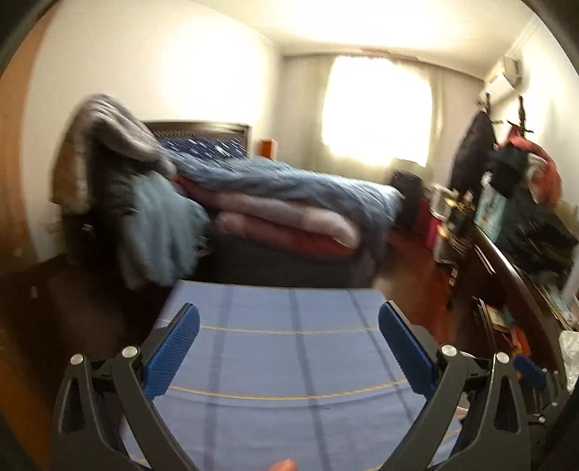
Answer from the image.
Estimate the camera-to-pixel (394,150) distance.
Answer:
2.67 metres
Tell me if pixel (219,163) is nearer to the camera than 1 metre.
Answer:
No
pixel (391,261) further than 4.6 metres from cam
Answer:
No
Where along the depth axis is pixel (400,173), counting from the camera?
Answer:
2.52 metres
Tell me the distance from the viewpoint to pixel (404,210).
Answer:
2.58 metres
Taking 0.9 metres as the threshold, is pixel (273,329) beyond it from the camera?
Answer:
No
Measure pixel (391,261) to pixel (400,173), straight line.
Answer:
1.32 metres
